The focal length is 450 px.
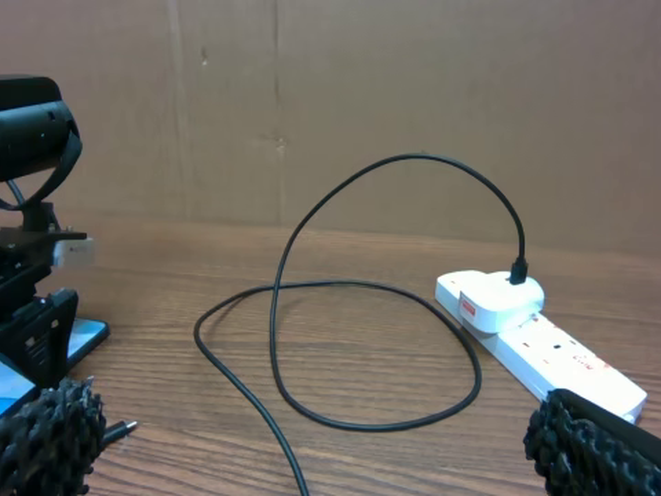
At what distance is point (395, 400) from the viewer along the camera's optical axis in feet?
1.136

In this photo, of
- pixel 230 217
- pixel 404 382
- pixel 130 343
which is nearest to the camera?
pixel 404 382

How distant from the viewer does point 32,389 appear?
33.7 centimetres

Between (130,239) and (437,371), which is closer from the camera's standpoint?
(437,371)

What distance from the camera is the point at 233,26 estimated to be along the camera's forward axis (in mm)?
555

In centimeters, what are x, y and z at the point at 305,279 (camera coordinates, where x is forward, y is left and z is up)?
(51.4, 2.9, -3.5)

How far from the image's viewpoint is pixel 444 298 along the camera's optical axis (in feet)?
1.451

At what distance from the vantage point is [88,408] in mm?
89

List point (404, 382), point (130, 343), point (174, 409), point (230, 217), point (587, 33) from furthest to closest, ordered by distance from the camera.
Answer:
1. point (230, 217)
2. point (587, 33)
3. point (130, 343)
4. point (404, 382)
5. point (174, 409)

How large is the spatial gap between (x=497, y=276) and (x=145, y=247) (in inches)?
17.14

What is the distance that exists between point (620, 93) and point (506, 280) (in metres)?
0.302

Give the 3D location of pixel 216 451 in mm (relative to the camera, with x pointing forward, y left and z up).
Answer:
(303, 77, -138)

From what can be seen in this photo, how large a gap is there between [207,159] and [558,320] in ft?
1.589

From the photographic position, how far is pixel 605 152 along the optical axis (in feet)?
1.785

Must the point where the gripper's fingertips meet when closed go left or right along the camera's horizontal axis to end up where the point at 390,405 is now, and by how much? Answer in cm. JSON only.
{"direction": "right", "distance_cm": 4.7}

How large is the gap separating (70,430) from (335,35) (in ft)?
1.792

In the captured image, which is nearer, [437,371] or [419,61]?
[437,371]

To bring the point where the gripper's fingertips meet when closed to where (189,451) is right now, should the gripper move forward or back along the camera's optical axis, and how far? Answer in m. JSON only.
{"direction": "forward", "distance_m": 0.207}

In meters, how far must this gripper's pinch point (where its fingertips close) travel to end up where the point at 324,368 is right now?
0.291

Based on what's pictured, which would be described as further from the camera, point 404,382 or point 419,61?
point 419,61

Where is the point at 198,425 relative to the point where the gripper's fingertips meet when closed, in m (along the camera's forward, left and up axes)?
(0.227, 0.094, -0.094)

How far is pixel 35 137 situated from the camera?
0.955 ft

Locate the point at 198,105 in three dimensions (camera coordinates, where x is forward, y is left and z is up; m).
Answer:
(0.601, 0.178, 0.193)

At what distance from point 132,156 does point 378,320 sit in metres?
0.444

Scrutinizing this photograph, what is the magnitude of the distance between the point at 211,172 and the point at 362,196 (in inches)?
8.63

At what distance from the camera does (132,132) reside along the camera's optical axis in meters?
0.633

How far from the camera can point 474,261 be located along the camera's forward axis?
0.556m
